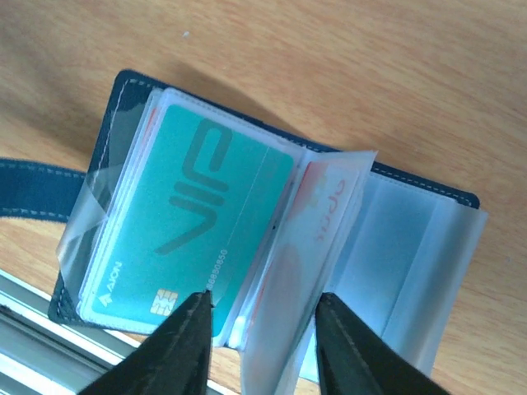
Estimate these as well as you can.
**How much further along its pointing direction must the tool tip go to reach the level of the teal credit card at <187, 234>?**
4 cm

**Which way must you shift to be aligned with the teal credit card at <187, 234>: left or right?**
left

